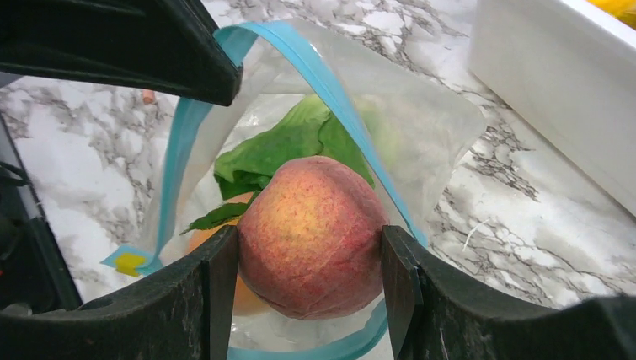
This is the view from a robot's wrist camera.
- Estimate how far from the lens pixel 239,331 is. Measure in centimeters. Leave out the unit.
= 30.1
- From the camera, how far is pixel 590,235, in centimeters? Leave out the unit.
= 30.5
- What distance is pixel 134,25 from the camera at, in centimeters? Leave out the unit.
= 11.4
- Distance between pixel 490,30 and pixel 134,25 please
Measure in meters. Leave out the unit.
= 0.333
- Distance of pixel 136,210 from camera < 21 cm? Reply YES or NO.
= NO
